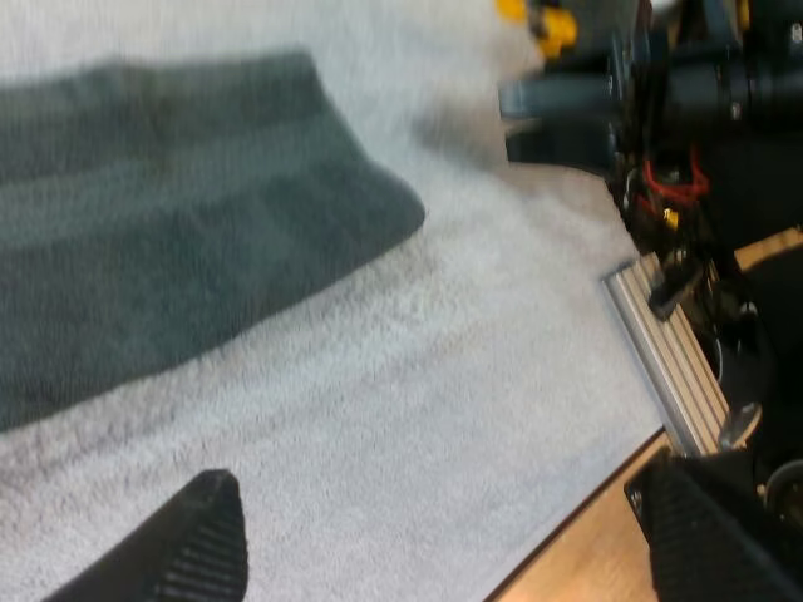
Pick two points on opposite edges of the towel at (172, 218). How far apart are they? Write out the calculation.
Physical span ≈ 14.2 cm
Opposite edges: (114, 66), (220, 342)
Span in pixels = √((220 − 114)² + (342 − 66)²) = 296 px
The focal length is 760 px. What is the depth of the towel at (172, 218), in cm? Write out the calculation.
Distance = focal length × physical span ÷ span in pixels = 760 × 14.2 ÷ 296 = 36.5 cm
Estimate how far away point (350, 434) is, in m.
0.391
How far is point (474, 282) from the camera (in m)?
0.498
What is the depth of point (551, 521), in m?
0.476
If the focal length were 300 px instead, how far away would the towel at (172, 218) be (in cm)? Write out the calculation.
Distance = focal length × physical span ÷ span in pixels = 300 × 14.2 ÷ 296 = 14.4 cm
